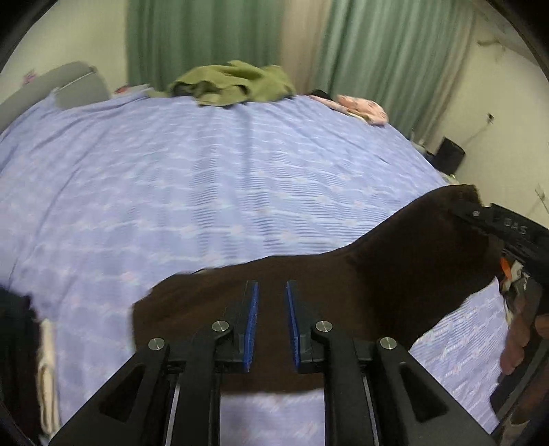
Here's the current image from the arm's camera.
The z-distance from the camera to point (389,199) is 484 mm.
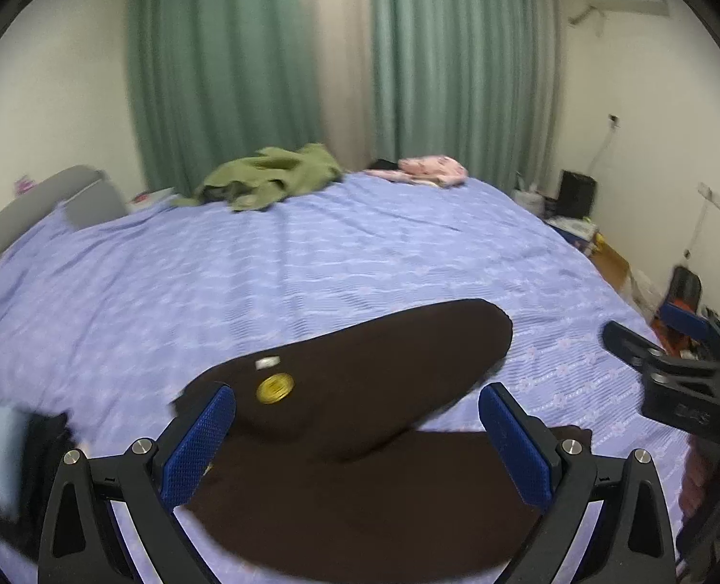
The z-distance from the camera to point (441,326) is 459 mm.
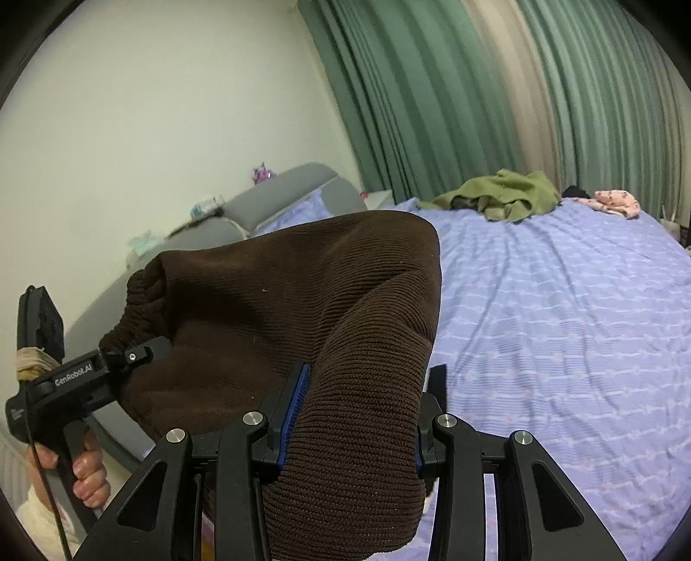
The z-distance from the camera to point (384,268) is 123 mm.
